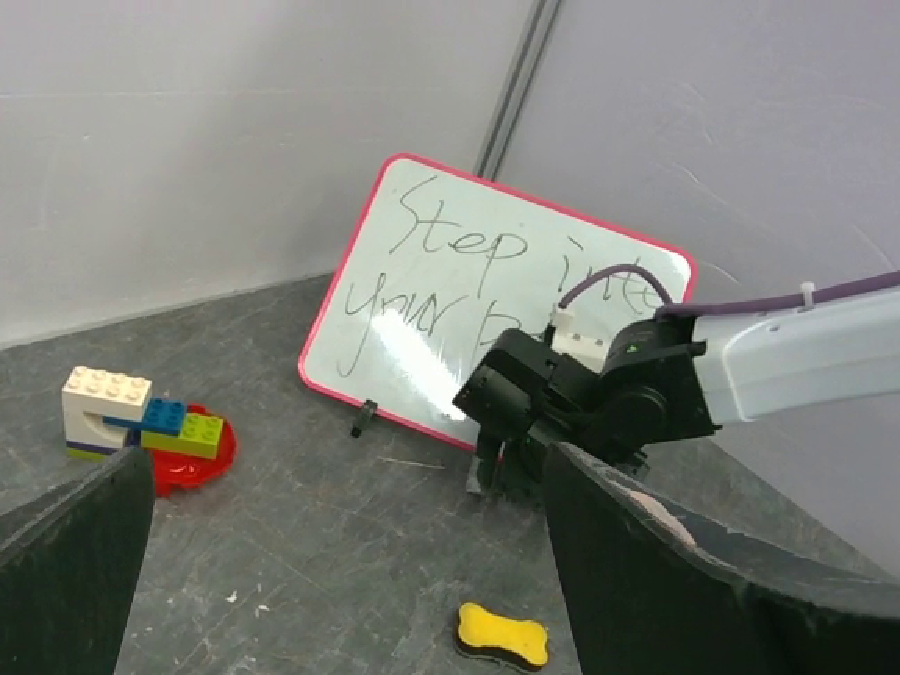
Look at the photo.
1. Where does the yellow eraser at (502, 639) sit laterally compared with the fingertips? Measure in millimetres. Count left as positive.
-117
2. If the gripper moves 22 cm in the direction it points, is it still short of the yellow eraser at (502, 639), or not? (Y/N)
N.
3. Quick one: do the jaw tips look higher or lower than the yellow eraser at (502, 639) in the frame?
Higher.
